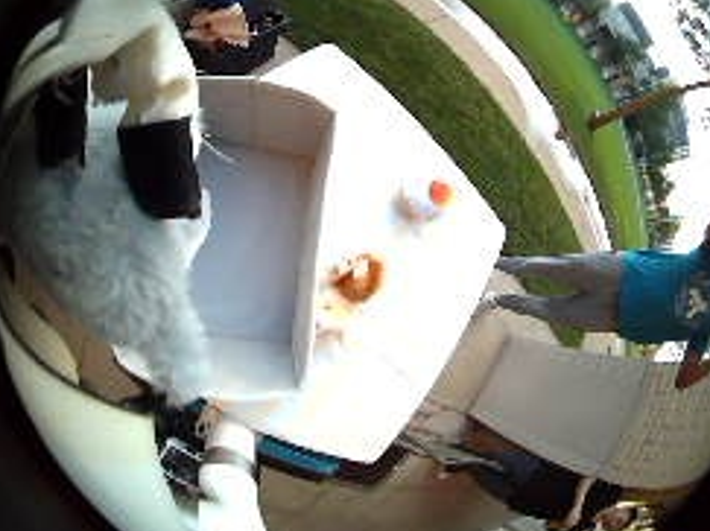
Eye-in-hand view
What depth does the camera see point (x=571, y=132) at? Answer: Maybe 2.12 meters.
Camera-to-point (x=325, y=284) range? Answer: Estimated at 0.40 meters.
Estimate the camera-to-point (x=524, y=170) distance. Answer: Somewhere near 1.65 meters.
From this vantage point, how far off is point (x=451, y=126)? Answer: Maybe 1.36 meters.
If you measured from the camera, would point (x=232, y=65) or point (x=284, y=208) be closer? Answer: Point (x=284, y=208) is in front.
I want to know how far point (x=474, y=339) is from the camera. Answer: It's 1.50 meters away.
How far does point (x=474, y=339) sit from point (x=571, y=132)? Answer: Looks like 3.88 meters.
